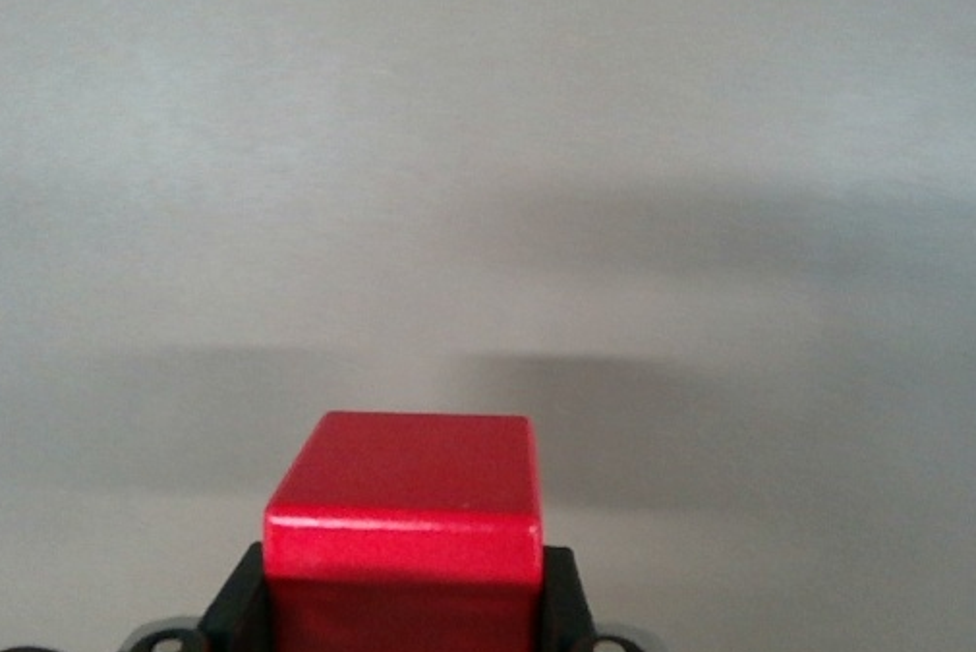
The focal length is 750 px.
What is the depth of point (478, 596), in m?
0.14
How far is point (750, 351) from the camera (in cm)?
27.2
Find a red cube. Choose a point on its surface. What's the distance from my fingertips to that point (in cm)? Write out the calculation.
Where the fingertips would meet: pixel (408, 614), depth ≈ 16.4 cm
Red cube: pixel (402, 529), depth ≈ 13.3 cm
Ahead = object depth - fingertip depth = 13.3 - 16.4 = -3.1 cm
Right of the fingertips ≈ 0.1 cm
Down from the fingertips ≈ -2.7 cm
Straight-line distance = √(ahead² + right² + down²) = √((-3.1)² + 0.1² + (-2.7)²) = 4.1 cm
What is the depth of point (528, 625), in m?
0.14
